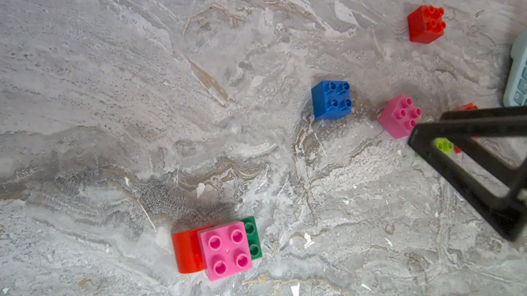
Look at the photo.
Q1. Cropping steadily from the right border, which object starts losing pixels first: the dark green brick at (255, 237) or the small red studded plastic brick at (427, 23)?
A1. the small red studded plastic brick

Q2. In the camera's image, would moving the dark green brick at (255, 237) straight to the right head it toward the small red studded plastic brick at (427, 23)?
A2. yes

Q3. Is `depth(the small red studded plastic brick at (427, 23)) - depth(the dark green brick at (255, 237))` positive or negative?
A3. positive

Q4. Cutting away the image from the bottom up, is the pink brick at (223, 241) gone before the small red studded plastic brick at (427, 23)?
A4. yes

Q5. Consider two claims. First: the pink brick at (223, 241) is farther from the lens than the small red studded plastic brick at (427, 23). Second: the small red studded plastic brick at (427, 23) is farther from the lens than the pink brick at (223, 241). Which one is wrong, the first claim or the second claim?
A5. the first claim

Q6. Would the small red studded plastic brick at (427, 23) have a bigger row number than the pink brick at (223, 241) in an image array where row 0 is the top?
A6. no

